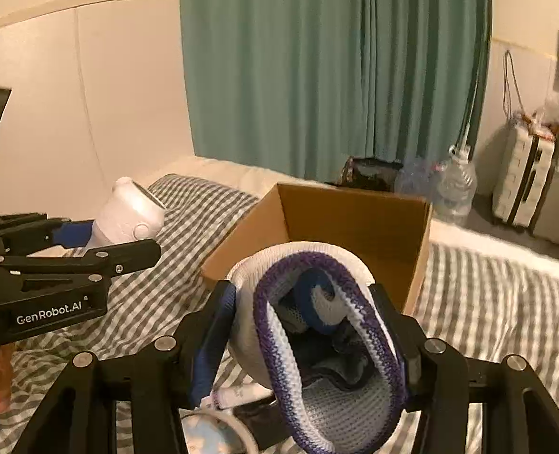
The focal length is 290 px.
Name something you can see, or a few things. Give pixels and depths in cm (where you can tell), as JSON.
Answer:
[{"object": "purple cuff", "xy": [325, 349], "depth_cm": 9.6}, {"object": "ring-shaped band", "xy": [216, 449]}, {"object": "box", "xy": [348, 216], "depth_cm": 39.8}]

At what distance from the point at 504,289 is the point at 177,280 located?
485 mm

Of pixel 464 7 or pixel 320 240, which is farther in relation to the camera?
pixel 464 7

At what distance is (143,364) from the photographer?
0.069 metres

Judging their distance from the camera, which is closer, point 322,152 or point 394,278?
point 394,278

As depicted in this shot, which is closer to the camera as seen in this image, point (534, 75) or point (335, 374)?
point (335, 374)

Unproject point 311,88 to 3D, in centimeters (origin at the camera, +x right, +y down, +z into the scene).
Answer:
(16.4, -75.3, 146.7)

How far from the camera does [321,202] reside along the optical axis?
40.5 cm

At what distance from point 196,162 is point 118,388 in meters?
0.908

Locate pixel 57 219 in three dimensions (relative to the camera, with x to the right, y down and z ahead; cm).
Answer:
(-15.8, -0.3, 16.4)

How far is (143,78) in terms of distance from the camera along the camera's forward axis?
2.227ft

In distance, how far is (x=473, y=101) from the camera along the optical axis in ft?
5.271

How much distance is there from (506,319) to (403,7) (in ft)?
7.134

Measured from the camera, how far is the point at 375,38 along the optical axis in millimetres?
1750

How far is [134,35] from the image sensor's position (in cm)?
59.4

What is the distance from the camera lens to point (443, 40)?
4.891 feet

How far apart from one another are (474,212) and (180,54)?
1.868 metres

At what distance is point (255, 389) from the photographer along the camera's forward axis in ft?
0.924
